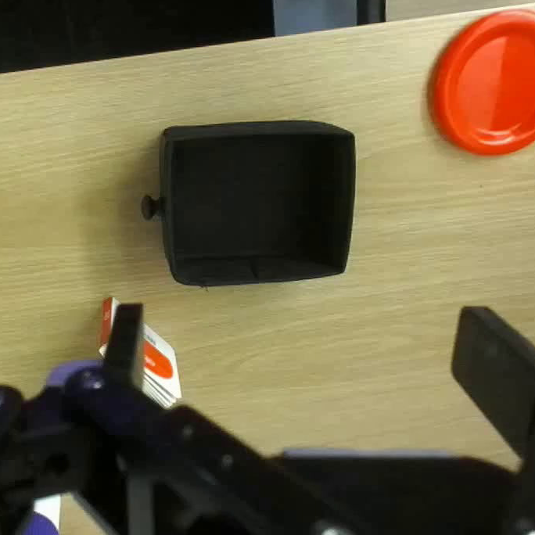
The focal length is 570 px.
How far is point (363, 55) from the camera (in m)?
0.54
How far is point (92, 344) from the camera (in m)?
0.61
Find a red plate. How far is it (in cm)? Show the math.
Location: (504, 68)
Edge pixels: (502, 12), (502, 153)
Size in pixels = 153 - 12 = 141 px
Real size ≈ 13.2 cm
Depth = focal length · real size / size in pixels = 570 · 13.2 / 141 = 53.4 cm
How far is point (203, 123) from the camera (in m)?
0.54
